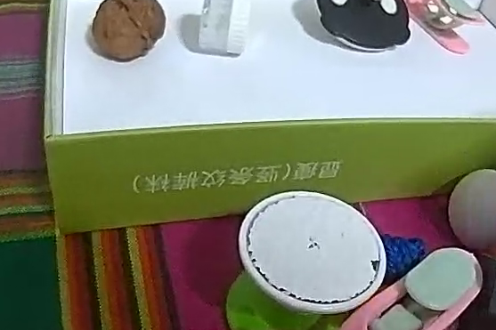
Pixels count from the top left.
Q: Sweeping the gripper from the image's right edge toward its left edge, which object does it meet first, the black disc or the walnut?
A) the black disc B) the walnut
A: A
Q: Sliding the pink clip straight sideways in the image until it meets the walnut, which direction would it travel: right or left?
A) left B) right
A: A
Q: To pass between the pink clip and the black disc without going around either, which side of the pink clip should the fingers skim past, right or left?
A) right B) left
A: B
Q: When swapping the white lid and the white roll, which object travels toward the right of the frame: the white lid or the white roll?
A) the white lid B) the white roll
A: B
Q: An arm moving in from the image's left side grabs the first object it reaches horizontally. Which is it, the white lid or the white roll?
A) the white roll B) the white lid
A: A
Q: If a photographer sorted just the white lid and the pink clip into near and far layers, would the white lid go in the background or the foreground?
A) the foreground B) the background
A: A
